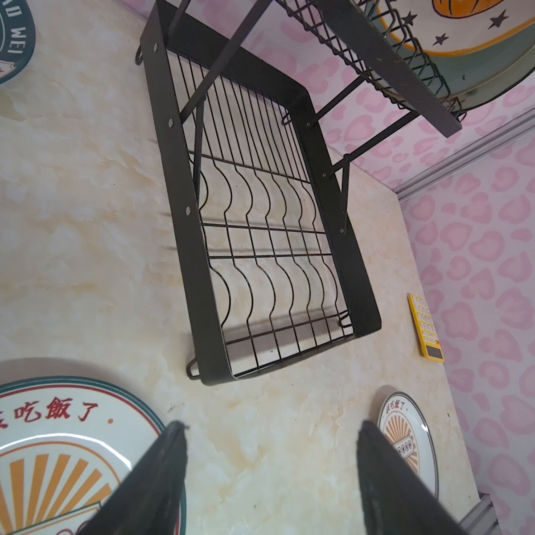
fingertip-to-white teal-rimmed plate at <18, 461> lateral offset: Left: 166 mm.
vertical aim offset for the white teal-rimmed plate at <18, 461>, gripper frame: Down: 110 mm.
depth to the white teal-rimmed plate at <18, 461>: 199 mm.
